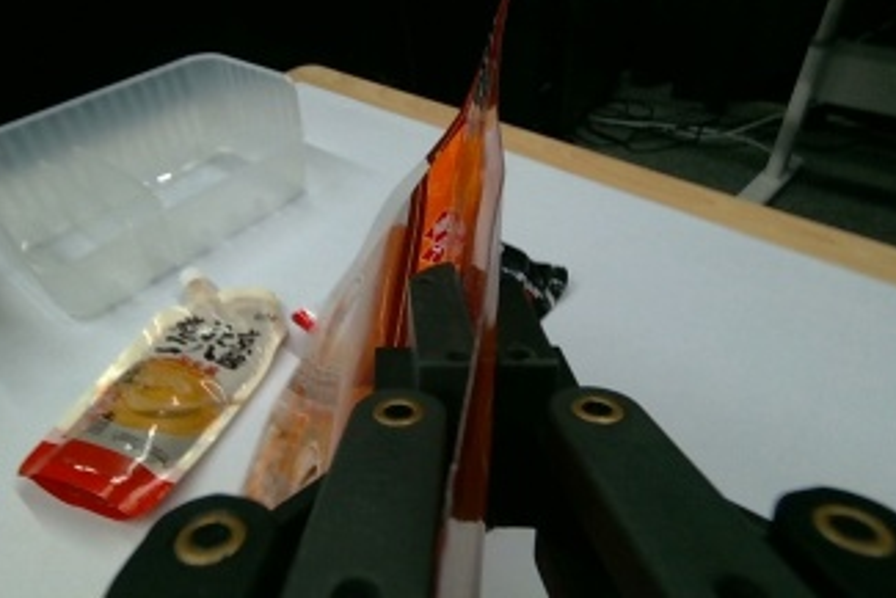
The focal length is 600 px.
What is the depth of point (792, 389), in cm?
32.2
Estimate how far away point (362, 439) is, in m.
0.064
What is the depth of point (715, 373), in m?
0.335
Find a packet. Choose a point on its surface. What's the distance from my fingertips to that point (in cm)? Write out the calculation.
Where the fingertips would meet: pixel (454, 302), depth ~ 11.2 cm
Packet: pixel (108, 461), depth ~ 28.8 cm
Ahead = object depth - fingertip depth = 28.8 - 11.2 = 17.6 cm
Right of the fingertips ~ -15.3 cm
Down from the fingertips ~ 8.7 cm
Straight-line distance = sqrt(ahead**2 + right**2 + down**2) = sqrt(17.6**2 + (-15.3)**2 + 8.7**2) = 24.9 cm
